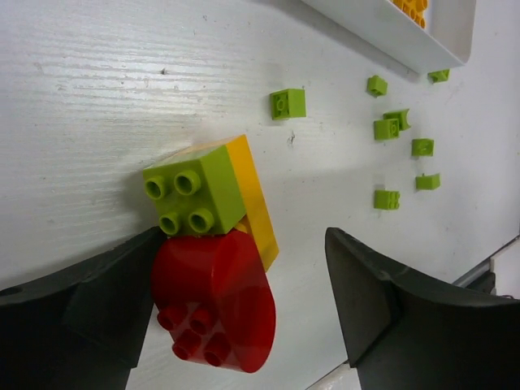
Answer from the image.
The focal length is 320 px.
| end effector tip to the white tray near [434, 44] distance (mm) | 203 |
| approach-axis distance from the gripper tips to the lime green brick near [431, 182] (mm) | 119 |
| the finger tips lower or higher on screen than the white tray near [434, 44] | lower |
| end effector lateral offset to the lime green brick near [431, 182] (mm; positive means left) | -167 |
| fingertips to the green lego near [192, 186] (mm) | 44 |
